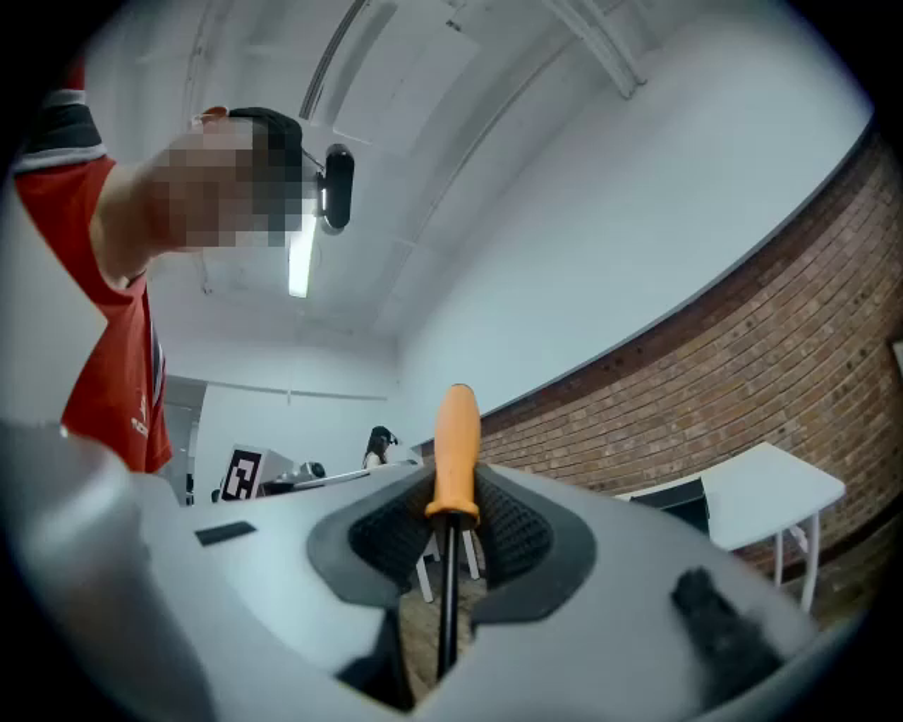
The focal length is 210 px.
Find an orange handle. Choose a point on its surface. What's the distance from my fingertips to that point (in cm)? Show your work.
Where the fingertips would meet: at (441, 461), depth ≈ 10.7 cm
Orange handle: at (459, 415), depth ≈ 12.0 cm
Ahead = object depth − fingertip depth = 12.0 − 10.7 = 1.3 cm
Right of the fingertips ≈ 1.0 cm
Down from the fingertips ≈ -2.2 cm
Distance = √(ahead² + right² + down²) = √(1.3² + 1.0² + (-2.2)²) = 2.7 cm
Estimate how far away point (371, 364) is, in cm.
302.6
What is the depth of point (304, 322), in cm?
270.6
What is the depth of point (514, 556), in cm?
6.4
